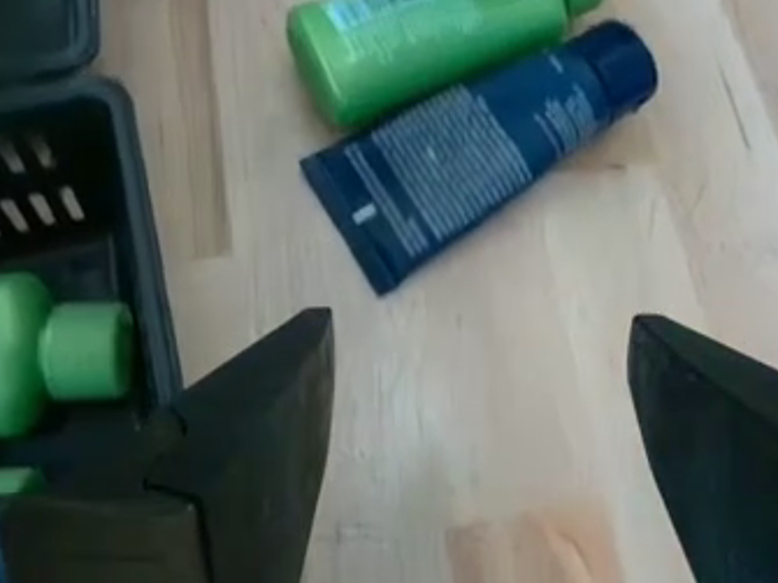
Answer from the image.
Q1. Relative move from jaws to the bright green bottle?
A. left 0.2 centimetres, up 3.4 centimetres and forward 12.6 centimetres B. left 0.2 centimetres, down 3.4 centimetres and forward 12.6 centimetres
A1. A

